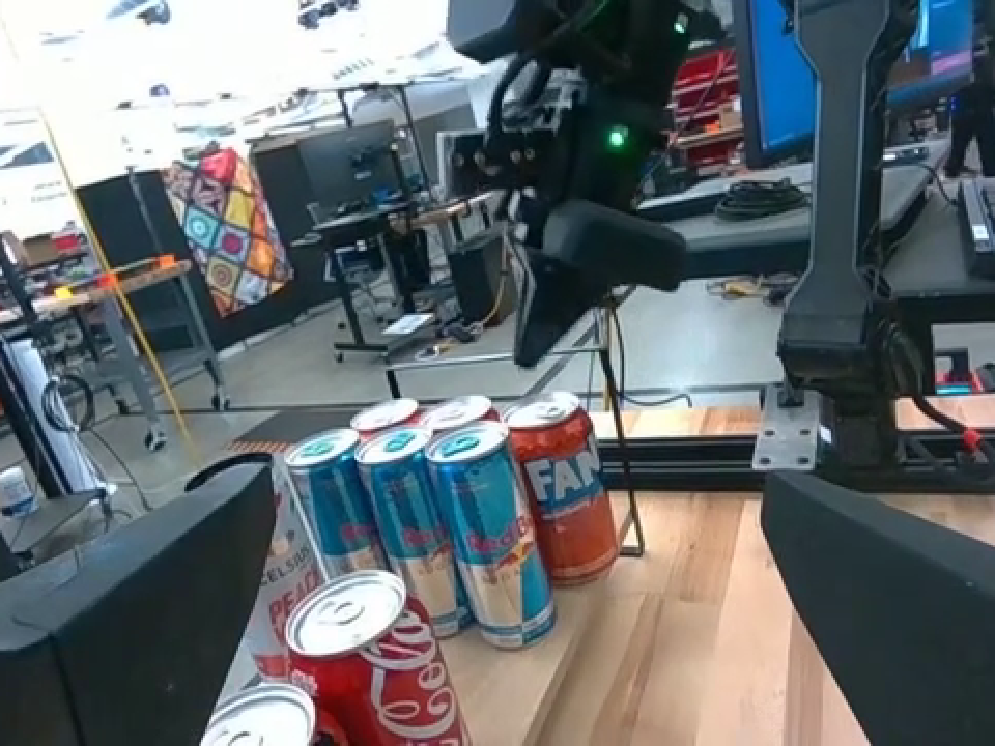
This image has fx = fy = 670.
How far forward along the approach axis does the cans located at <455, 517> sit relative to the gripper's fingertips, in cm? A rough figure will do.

About 25 cm.

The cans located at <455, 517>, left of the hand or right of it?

Pretty sure it's left.

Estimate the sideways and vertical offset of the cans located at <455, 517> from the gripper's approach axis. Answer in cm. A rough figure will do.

Shift 1 cm left and 16 cm down.

